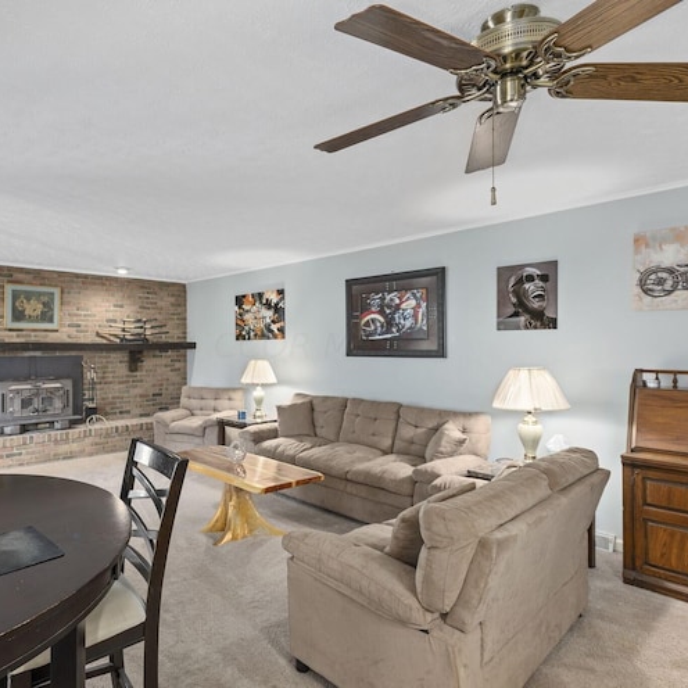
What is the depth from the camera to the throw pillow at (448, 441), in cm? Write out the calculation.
Opposite edges: (456, 424), (427, 461)
Actual size across the line of sight ≈ 36.0 cm
Size in pixels = √((456 − 427)² + (461 − 424)²) = 47 px
Focal length ≈ 490 px
Distance = focal length × actual size / size in pixels = 490 × 36.0 / 47 = 375.3 cm
